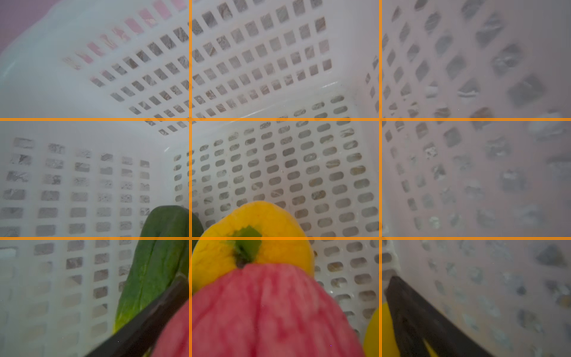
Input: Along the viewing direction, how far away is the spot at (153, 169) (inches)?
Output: About 7.4 inches.
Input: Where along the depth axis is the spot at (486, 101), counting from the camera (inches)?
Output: About 2.6 inches.
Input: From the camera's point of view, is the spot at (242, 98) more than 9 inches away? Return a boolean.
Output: False
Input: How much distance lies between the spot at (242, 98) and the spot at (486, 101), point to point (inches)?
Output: About 5.8 inches.
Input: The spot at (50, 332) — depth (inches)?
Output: About 4.6 inches.
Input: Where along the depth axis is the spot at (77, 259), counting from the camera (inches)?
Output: About 5.3 inches.
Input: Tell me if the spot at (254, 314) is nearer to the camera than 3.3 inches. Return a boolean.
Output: True
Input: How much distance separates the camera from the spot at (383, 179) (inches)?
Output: About 5.6 inches.
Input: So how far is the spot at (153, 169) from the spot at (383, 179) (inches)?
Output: About 7.9 inches.
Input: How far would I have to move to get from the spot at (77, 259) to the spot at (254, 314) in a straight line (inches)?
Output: About 5.8 inches.
